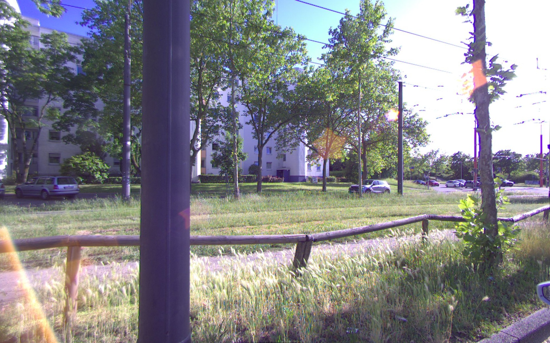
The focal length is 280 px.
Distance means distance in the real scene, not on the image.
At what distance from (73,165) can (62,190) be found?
56.6ft

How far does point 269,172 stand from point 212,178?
14446 mm

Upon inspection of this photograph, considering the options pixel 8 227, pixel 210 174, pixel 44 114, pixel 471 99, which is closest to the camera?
pixel 471 99

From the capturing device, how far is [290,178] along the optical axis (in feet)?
171

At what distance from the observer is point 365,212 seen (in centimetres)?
1040

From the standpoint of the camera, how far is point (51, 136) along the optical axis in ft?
125

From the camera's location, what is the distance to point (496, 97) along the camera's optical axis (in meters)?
4.45

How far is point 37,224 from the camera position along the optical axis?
738 centimetres

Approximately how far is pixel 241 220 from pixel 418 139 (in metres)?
29.6

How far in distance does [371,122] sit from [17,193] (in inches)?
1209

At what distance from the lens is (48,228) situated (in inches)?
257

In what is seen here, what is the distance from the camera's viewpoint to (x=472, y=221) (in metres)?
4.39

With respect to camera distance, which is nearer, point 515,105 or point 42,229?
point 42,229

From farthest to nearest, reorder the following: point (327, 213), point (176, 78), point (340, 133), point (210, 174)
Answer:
point (210, 174)
point (340, 133)
point (327, 213)
point (176, 78)

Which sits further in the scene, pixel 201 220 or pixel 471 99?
pixel 201 220

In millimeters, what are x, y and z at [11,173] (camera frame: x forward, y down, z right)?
(29153, -23, -27434)

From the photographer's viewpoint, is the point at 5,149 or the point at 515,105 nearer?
the point at 515,105

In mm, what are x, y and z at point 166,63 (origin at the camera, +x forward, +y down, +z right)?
(1850, -693, -722)

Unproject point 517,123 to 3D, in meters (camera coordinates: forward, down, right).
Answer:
(20.62, -3.52, 17.59)

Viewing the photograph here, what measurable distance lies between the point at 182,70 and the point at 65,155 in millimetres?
42418

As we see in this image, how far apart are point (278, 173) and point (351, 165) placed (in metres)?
13.9

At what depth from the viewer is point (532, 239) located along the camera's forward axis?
16.9ft

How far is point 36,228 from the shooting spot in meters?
6.58
